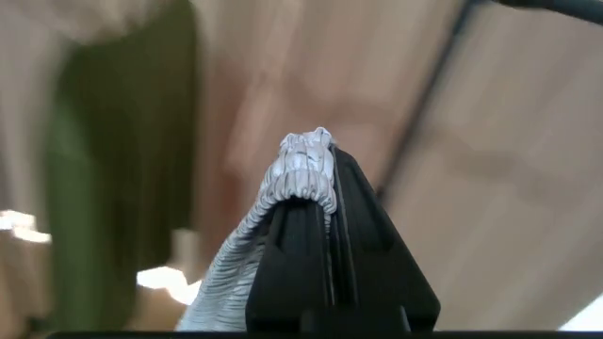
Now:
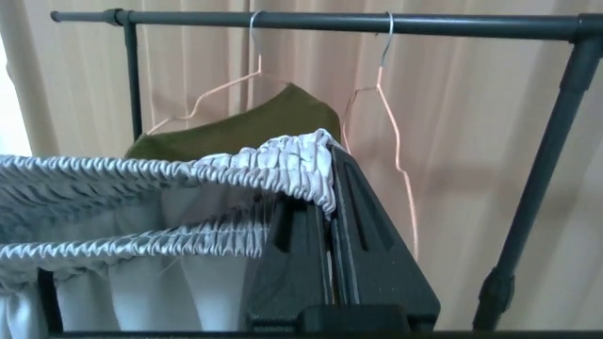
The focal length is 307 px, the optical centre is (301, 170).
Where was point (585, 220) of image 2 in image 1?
[444, 158]
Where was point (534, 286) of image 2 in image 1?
[401, 210]
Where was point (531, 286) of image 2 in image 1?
[399, 210]
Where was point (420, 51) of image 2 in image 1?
out of view
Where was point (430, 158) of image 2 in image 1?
[336, 94]
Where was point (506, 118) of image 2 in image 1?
[404, 64]
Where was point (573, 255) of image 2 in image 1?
[431, 185]
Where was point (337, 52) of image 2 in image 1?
out of view
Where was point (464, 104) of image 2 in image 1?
[372, 44]
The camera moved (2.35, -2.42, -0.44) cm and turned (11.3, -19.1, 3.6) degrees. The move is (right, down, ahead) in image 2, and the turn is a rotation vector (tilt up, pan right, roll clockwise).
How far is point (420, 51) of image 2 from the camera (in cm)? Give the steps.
Match in image 1: out of view, so can't triangulate
Depth by eye ≈ 58.5 cm
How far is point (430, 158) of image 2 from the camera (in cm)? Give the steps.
Match in image 1: (336, 94)
Lens distortion: small
Without the rotation = (336, 94) rotated by (-11.3, 19.1, -3.6) degrees = (442, 147)
Shift in x = 442 - 430 = 12 px
Pixels from centre = 442 - 301 = 141 px
Depth = (focal length * move right - pixels from centre * move ahead) / shift = (307 * 2.35 - 141 * (-0.44)) / 12 = (721.45 - (-62.04)) / 12 = 783.49 / 12 = 65.3 cm
